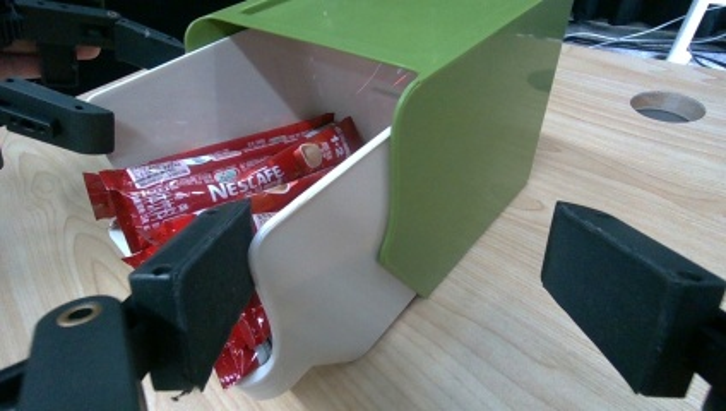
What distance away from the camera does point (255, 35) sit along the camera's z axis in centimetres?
20.2

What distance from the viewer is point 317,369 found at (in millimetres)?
182

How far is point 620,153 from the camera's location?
0.270 metres

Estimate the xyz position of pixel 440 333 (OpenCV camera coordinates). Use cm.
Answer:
(4.0, 6.5, 18.8)

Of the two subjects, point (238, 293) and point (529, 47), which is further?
point (529, 47)

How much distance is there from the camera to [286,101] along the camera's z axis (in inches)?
9.04

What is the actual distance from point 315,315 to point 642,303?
8.7 centimetres

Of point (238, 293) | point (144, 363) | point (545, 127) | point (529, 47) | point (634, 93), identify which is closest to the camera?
point (144, 363)

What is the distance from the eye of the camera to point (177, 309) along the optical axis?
61 millimetres

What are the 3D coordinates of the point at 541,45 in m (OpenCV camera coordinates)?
(0.083, -0.074, 0.171)

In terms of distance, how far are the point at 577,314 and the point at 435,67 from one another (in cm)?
7.9

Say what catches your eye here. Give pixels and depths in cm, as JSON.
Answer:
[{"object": "drawer wall", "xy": [326, 249], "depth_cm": 10.2}, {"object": "sachets", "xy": [213, 184], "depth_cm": 18.3}]

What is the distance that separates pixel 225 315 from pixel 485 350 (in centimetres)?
14.4

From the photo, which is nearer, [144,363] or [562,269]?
[144,363]

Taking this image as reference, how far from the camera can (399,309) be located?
0.615 ft

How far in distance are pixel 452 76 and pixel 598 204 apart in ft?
0.559

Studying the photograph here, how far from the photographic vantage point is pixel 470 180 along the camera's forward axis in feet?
0.572

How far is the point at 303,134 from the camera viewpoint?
0.221 m
